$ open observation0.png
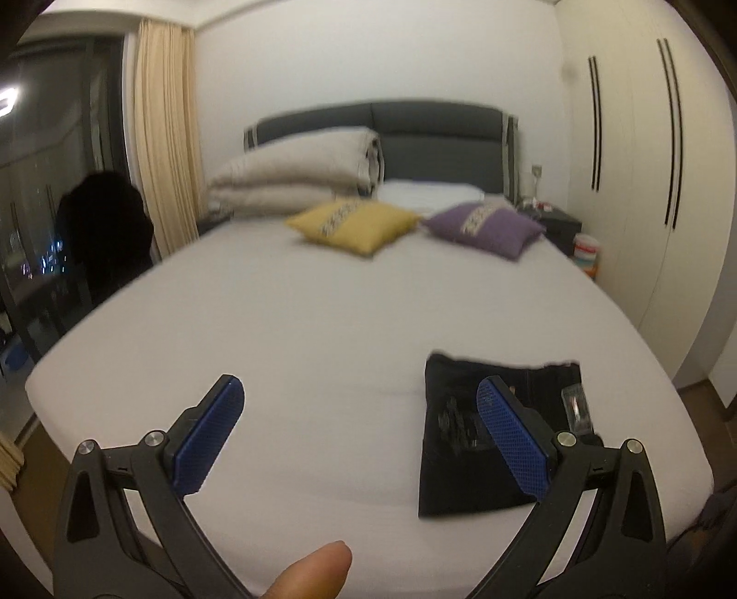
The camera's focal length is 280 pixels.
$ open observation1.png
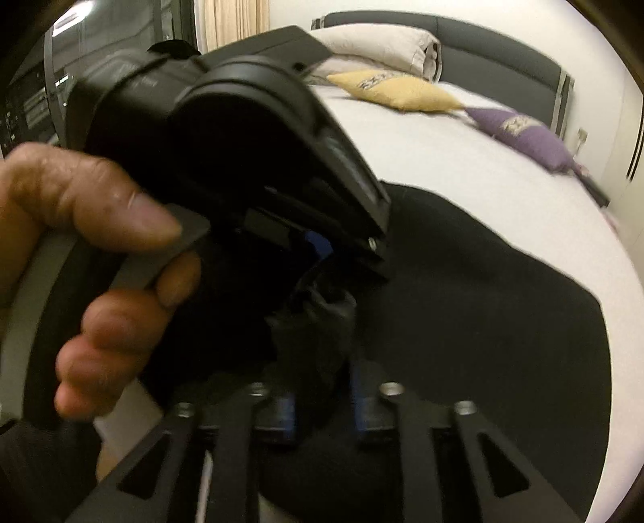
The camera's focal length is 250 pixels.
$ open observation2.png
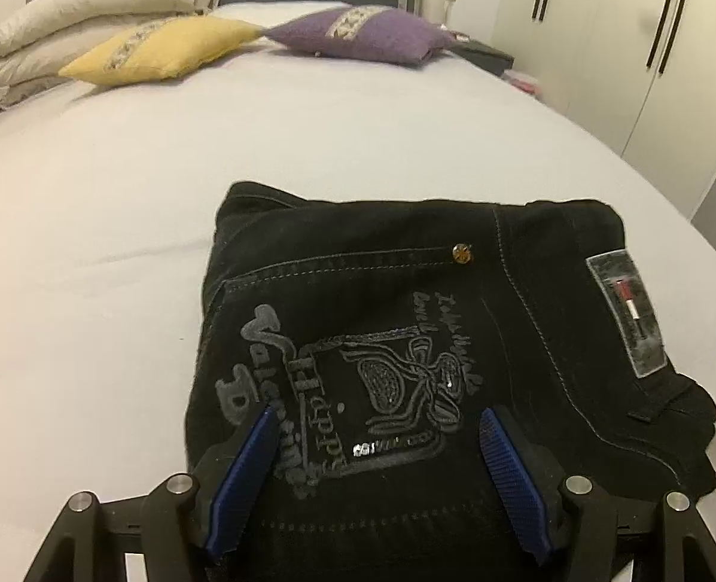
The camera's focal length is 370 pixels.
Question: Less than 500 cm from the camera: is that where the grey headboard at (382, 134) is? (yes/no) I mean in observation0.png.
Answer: yes

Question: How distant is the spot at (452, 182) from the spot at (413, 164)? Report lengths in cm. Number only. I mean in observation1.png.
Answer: 7.5

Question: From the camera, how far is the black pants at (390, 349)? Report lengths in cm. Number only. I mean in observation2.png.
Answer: 15.0

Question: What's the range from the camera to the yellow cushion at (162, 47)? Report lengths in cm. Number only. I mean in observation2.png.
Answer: 60.4

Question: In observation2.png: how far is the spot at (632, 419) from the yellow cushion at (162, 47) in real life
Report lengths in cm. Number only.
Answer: 96.2

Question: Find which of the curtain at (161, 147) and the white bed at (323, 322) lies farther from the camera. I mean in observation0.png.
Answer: curtain

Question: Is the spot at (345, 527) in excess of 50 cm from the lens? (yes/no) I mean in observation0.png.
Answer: no

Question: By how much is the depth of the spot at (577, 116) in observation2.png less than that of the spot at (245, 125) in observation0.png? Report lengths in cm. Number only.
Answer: 77.7

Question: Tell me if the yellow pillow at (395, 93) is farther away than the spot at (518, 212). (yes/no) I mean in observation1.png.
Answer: yes

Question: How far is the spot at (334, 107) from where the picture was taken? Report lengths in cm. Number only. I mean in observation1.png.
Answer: 67.3

